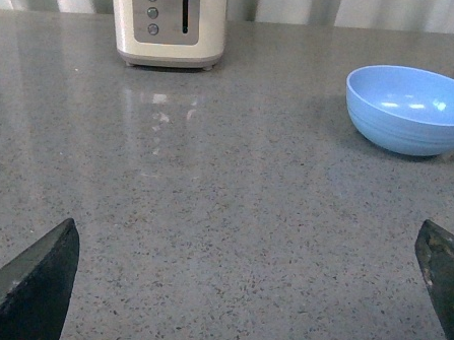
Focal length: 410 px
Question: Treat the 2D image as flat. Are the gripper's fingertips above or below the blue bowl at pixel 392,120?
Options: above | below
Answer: below

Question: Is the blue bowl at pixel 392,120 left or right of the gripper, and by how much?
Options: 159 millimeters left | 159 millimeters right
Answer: 159 millimeters right

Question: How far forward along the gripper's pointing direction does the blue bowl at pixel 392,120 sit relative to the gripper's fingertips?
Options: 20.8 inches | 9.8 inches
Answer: 9.8 inches

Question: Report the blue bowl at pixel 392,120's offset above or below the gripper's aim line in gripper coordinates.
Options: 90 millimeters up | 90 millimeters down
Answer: 90 millimeters down

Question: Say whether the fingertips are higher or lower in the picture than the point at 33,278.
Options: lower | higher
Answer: higher

